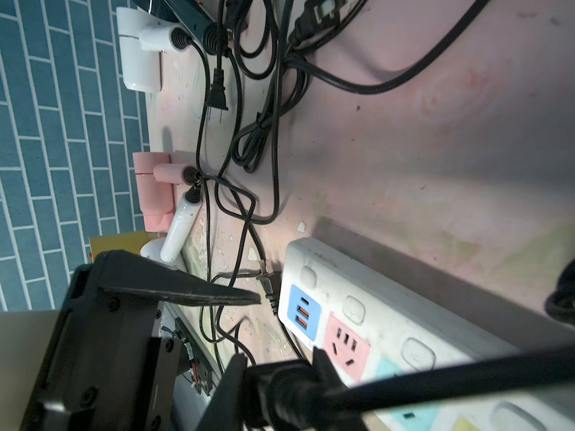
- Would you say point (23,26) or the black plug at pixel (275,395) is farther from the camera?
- point (23,26)
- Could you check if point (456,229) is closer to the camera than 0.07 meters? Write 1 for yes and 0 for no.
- 0
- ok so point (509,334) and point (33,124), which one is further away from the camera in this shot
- point (33,124)
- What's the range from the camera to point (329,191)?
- 0.206 meters
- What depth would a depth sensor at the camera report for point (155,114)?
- 0.538 meters
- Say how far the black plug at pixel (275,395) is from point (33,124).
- 0.750 meters
